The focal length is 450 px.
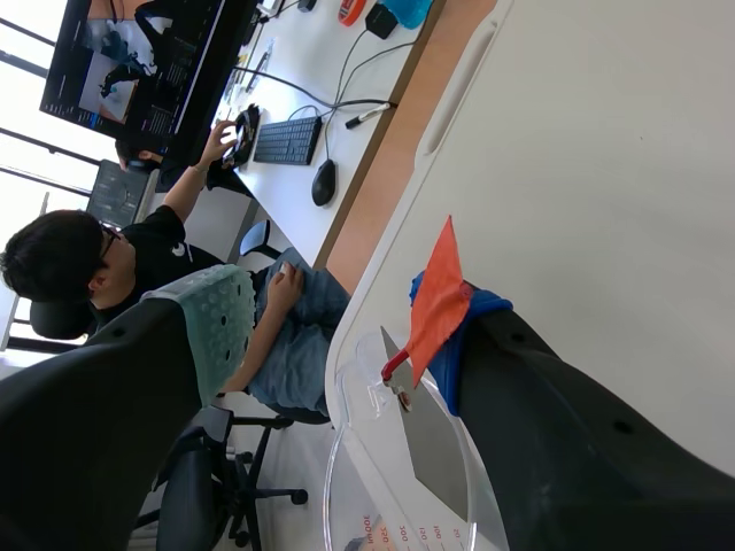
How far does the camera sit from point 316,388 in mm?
1189

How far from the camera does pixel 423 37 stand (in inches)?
31.23

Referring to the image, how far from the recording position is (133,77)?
3.551 ft

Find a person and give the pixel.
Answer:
(69, 276)

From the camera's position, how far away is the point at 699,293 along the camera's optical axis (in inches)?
7.22

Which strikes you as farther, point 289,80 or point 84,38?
point 289,80

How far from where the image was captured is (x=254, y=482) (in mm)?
2194

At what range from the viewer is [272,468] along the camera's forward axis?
2.198 meters

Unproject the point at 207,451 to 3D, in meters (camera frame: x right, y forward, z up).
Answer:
(-0.727, 1.947, -0.781)

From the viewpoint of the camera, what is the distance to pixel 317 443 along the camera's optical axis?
1936 mm

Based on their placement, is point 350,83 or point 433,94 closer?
point 433,94

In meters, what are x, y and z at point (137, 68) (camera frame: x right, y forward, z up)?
(-0.574, 1.077, 0.497)

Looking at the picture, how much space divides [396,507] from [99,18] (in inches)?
47.50

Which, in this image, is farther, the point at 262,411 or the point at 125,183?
the point at 125,183

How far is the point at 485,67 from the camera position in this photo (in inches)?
12.44

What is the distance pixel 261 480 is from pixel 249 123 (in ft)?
5.785

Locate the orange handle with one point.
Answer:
(436, 302)

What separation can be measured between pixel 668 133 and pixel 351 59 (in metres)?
0.901

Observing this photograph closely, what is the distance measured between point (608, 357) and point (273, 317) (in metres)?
1.085
